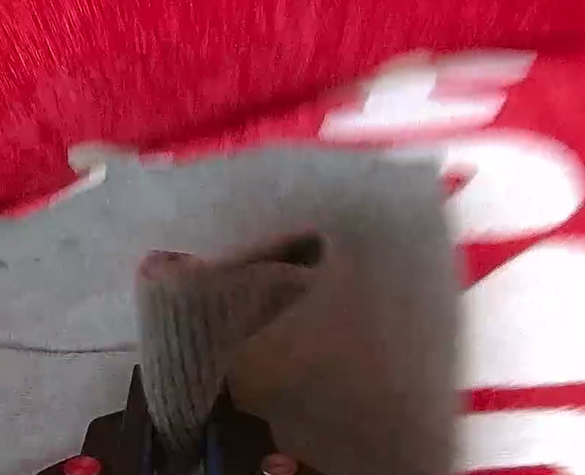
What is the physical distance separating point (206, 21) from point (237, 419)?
164 mm

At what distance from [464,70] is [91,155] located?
0.219 m

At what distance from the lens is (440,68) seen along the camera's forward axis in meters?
0.232

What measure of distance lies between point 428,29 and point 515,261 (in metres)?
0.113

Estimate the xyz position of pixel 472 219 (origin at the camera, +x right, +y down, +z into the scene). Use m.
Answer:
(0.076, -0.008, 0.182)

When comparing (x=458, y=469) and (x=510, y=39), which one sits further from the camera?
(x=510, y=39)

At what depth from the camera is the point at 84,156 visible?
24.3 centimetres

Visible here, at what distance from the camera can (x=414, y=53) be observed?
21.3 centimetres

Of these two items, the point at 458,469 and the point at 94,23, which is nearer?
the point at 458,469

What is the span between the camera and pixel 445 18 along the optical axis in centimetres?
19.2

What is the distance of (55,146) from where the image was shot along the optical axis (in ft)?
0.761

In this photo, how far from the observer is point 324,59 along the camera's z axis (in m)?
0.208

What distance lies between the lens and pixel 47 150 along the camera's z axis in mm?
235

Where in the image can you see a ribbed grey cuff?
(195, 330)

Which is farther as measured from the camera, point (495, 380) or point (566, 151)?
point (566, 151)

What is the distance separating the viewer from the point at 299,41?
0.198 metres

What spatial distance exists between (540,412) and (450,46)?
0.565 feet

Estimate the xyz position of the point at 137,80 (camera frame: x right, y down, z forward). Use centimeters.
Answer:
(-7.2, -7.8, 20.6)
